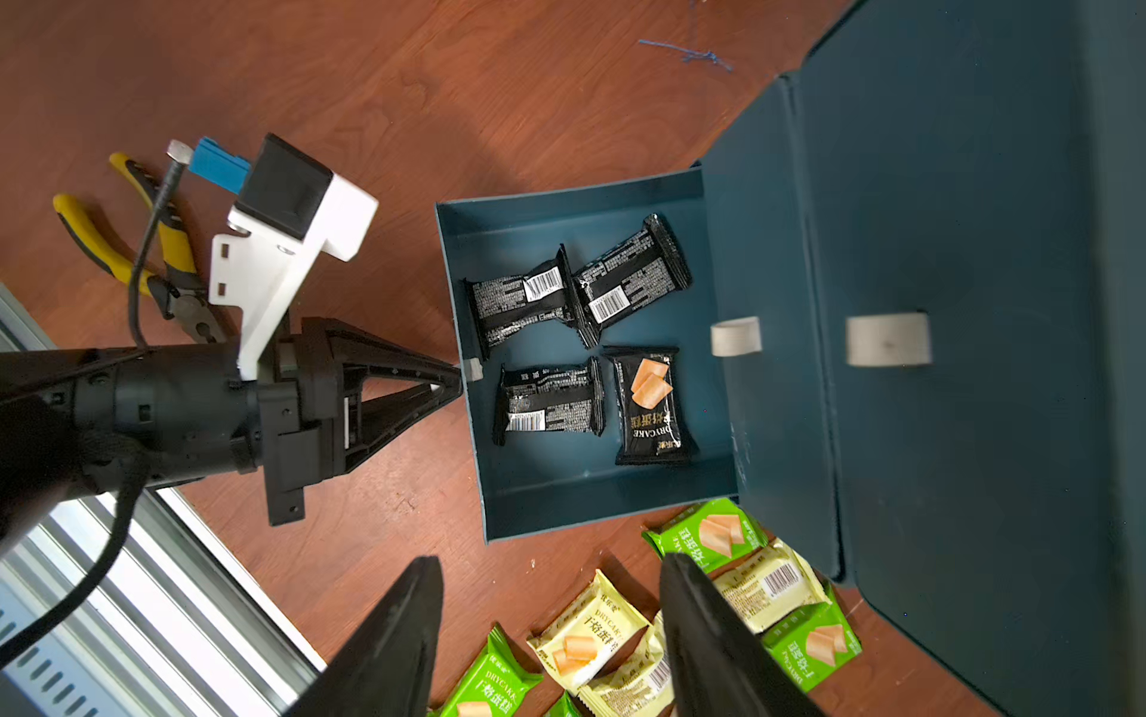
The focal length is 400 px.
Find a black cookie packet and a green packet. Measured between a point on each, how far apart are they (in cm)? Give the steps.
Black cookie packet: at (642, 270), depth ≈ 29.2 cm
Green packet: at (809, 643), depth ≈ 29.2 cm
Offset across the image ≈ 28.1 cm
Depth offset = 29.2 - 29.2 = 0.0 cm
Distance = √(offset across the image² + depth offset²) = √(28.1² + 0.0²) = 28.1 cm
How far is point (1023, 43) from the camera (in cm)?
8.6
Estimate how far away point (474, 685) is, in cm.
29.0
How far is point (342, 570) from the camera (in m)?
0.293
